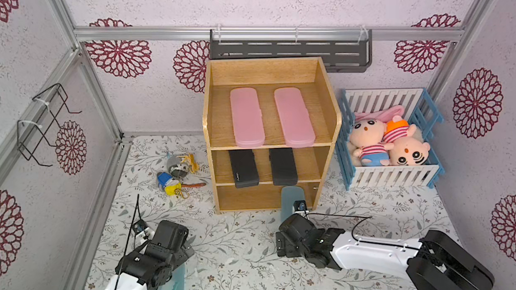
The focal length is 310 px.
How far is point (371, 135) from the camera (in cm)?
103.6
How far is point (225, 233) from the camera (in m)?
0.97
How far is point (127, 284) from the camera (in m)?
0.54
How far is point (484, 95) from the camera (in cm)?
90.6
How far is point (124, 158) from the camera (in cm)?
117.7
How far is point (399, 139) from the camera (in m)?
1.04
